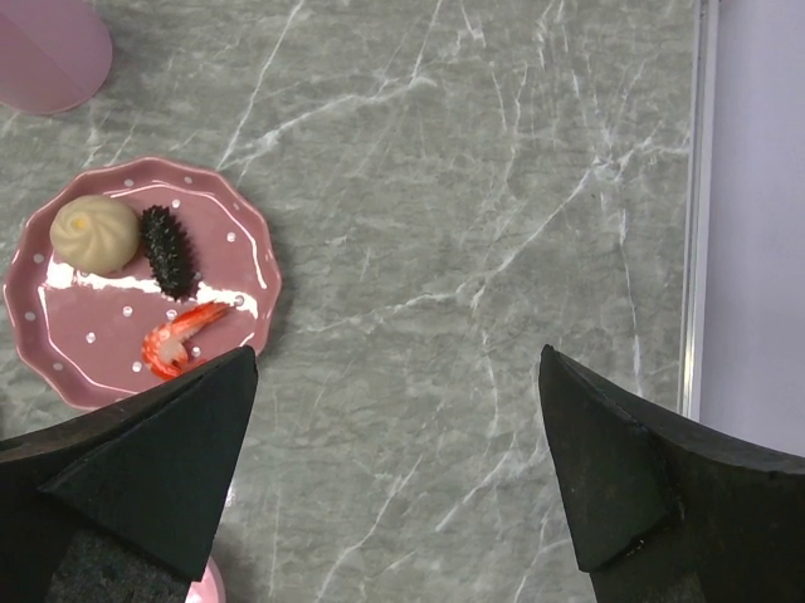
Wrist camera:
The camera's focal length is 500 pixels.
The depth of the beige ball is 347 mm.
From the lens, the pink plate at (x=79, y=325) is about 368 mm away.
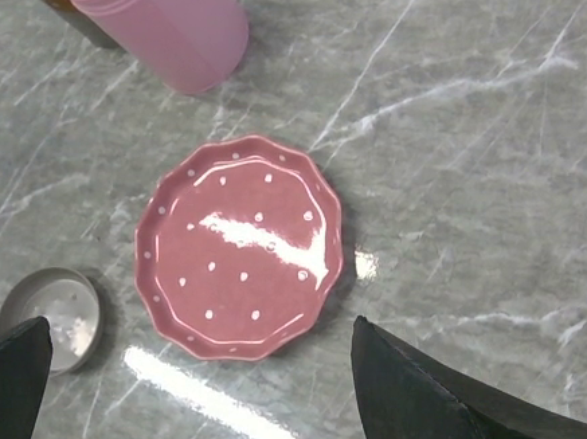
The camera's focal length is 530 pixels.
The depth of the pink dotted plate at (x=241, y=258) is 458 mm.
